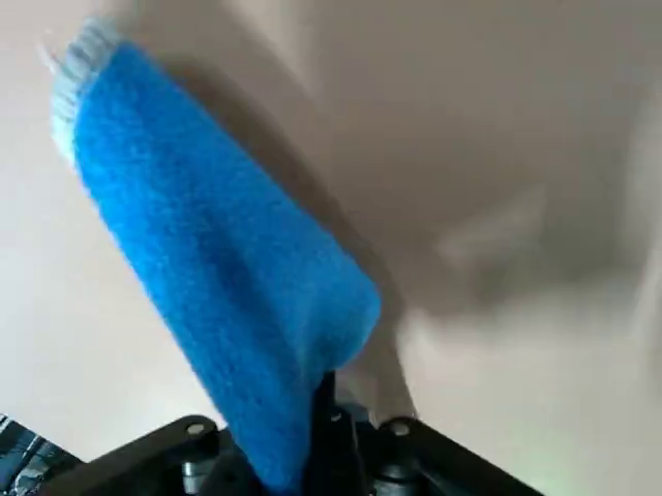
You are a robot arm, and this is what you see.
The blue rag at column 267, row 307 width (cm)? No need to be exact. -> 4
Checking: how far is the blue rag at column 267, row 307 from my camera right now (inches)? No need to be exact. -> 4
